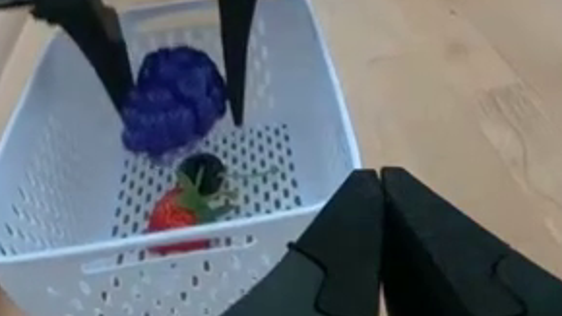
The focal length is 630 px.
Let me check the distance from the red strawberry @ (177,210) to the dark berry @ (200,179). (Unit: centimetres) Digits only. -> 2
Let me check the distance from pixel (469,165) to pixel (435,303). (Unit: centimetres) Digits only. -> 32
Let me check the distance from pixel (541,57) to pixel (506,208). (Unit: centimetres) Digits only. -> 17
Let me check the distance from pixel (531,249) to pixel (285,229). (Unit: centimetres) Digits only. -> 15
